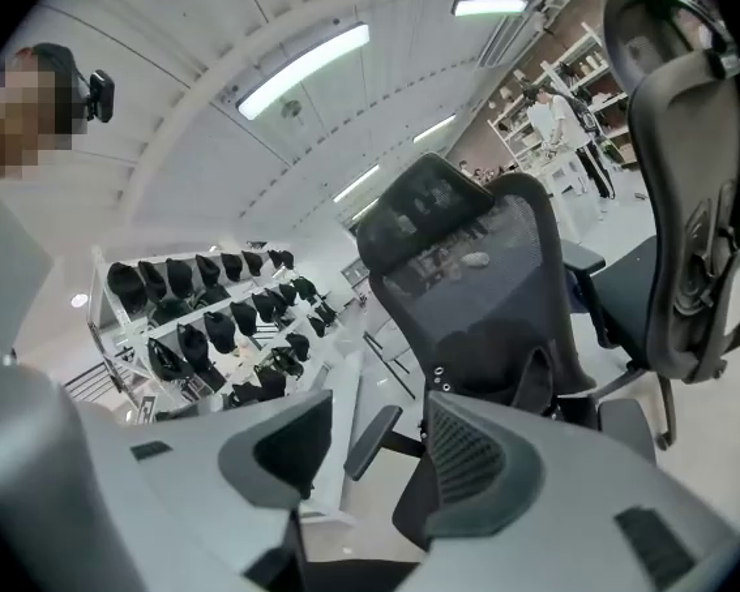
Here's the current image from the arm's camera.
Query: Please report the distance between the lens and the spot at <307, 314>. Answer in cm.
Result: 200.6 cm.
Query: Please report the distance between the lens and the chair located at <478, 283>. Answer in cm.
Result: 42.7 cm.
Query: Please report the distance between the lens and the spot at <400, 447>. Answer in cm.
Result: 53.9 cm.
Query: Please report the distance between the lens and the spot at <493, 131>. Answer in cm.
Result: 342.4 cm.
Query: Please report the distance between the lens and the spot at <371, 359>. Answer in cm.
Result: 259.1 cm.
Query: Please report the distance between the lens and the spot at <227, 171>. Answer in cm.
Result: 185.5 cm.
